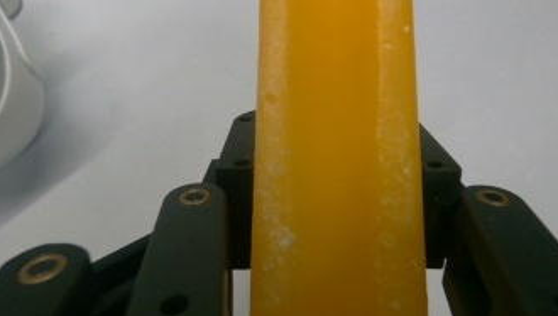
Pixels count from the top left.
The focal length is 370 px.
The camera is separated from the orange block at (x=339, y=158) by 0.07 m.
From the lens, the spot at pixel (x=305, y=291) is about 0.07 m away.
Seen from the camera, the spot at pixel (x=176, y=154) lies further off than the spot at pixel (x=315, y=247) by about 0.14 m.
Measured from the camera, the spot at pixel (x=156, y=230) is 0.07 m away.
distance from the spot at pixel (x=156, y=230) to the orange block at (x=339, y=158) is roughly 0.04 m
